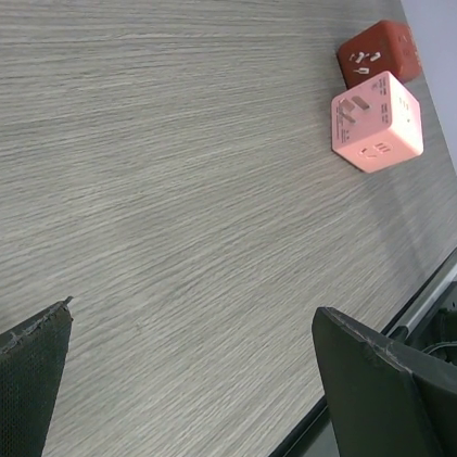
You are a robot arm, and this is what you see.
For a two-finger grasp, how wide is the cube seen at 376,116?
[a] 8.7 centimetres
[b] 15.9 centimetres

a

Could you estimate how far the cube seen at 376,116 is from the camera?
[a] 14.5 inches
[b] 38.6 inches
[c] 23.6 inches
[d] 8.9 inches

a

